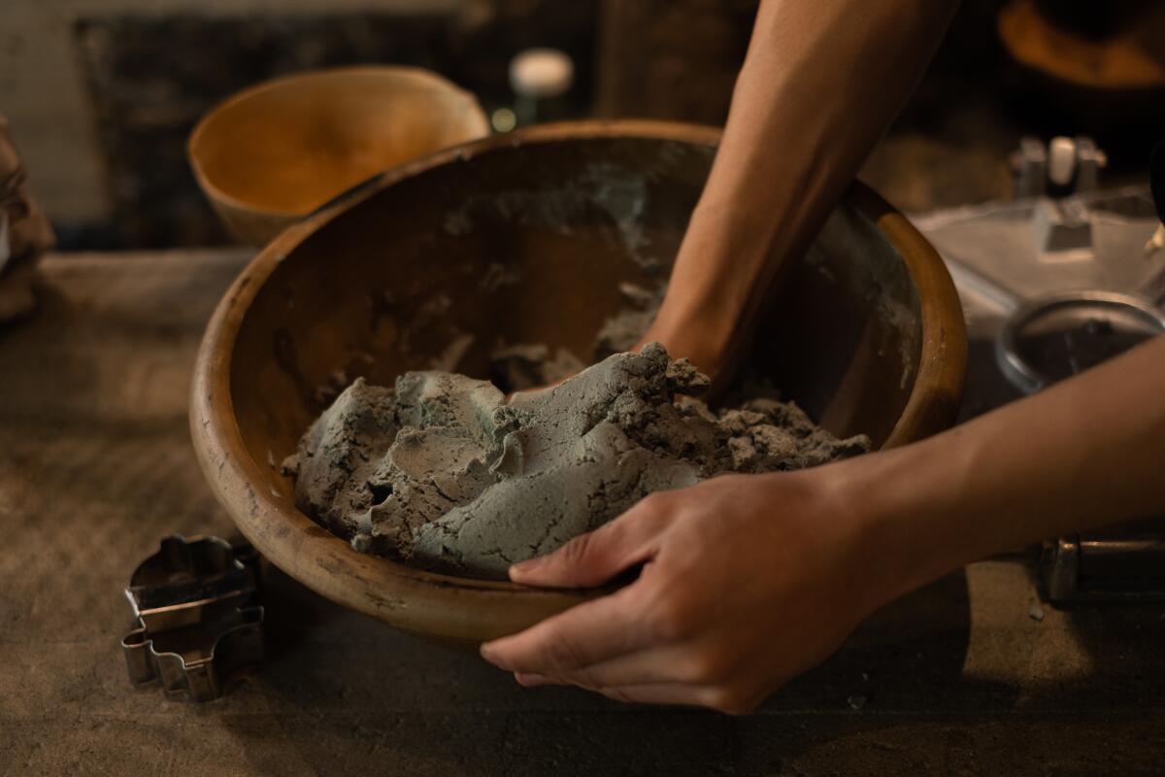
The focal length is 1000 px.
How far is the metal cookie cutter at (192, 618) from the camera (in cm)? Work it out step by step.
Edges: (194, 538), (195, 703)
Physical size across the line of sight ≈ 13.7 cm
Size in pixels = √((195 − 194)² + (703 − 538)²) = 165 px
Depth = focal length × physical size / size in pixels = 1000 × 13.7 / 165 = 83.0 cm
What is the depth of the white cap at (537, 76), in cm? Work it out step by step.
Edges: (508, 73), (574, 73)
Physical size across the line of sight ≈ 15.0 cm
Size in pixels = 574 − 508 = 66 px
Depth = focal length × physical size / size in pixels = 1000 × 15.0 / 66 = 227.3 cm
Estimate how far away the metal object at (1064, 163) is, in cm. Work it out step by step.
Edges: (1010, 164), (1107, 164)
Physical size across the line of sight ≈ 12.6 cm
Size in pixels = 1107 − 1010 = 97 px
Depth = focal length × physical size / size in pixels = 1000 × 12.6 / 97 = 129.9 cm
